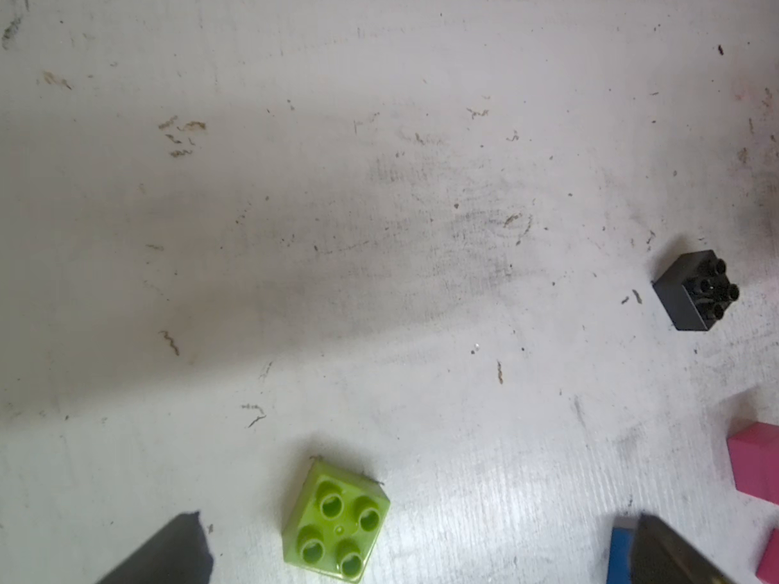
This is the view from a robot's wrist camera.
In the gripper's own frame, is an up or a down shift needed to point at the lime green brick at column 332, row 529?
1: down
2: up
1

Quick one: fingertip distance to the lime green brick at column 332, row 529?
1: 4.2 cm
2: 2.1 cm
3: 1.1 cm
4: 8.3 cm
4

